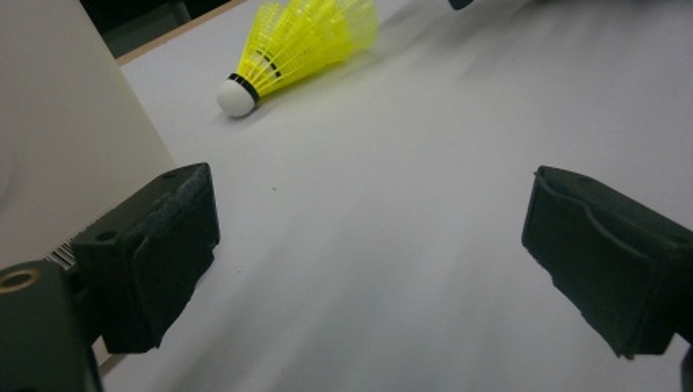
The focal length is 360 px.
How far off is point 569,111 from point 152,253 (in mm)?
234

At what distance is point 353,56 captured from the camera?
1.022 ft

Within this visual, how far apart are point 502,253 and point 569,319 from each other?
0.113ft

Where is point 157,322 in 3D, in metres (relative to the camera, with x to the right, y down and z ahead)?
(-0.038, 0.025, 0.071)

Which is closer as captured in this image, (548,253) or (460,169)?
(548,253)

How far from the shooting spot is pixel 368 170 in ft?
0.67

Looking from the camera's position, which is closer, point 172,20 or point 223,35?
point 223,35

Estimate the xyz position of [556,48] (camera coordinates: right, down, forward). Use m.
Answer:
(0.160, -0.113, 0.268)

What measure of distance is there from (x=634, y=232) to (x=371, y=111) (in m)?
0.20

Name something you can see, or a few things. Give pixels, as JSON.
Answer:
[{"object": "barcode sticker", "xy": [59, 255]}]

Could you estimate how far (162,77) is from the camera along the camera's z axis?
34.6 centimetres

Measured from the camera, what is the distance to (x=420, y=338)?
13.4 centimetres

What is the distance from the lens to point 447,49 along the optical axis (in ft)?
0.96

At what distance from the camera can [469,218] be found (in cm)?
17.0

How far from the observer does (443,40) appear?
30.7 centimetres

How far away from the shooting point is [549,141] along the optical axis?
19.8 centimetres

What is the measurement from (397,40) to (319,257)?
0.24 m

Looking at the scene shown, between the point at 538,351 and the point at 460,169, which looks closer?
the point at 538,351
